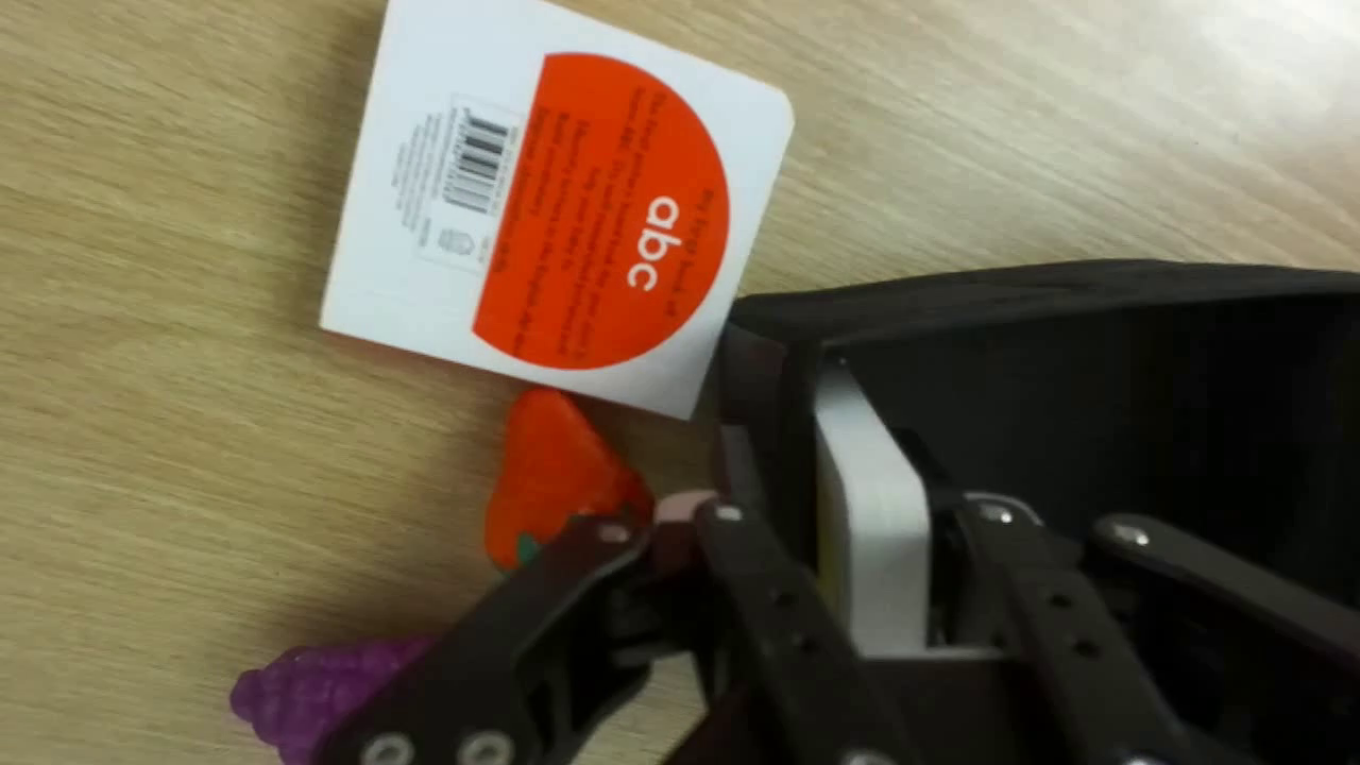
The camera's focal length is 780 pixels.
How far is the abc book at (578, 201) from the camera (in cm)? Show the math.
True span ~ 10.0 cm
Endpoints: (356, 145), (753, 246)
Span in pixels = sqrt((753 - 356)**2 + (246 - 145)**2) = 410 px
Distance = focal length * true span / span in pixels = 780 * 10.0 / 410 = 19.0 cm
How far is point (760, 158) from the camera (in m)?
0.202
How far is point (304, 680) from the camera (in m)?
0.202
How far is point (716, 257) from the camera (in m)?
0.206
